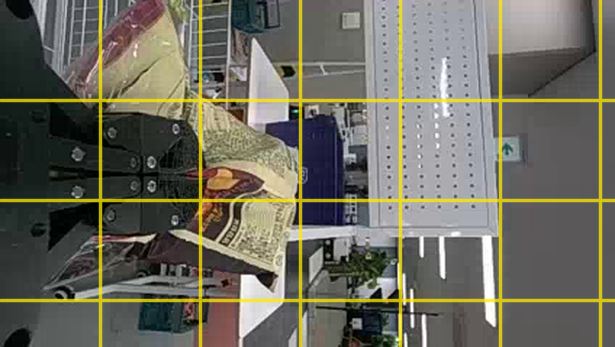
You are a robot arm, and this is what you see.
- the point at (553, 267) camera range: 242 cm.
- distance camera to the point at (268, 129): 145 cm.
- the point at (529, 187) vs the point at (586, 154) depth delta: 70 cm.
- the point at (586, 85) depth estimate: 205 cm.
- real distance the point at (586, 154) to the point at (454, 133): 223 cm.
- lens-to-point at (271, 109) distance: 157 cm.
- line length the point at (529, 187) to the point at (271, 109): 247 cm.
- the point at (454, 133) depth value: 49 cm.
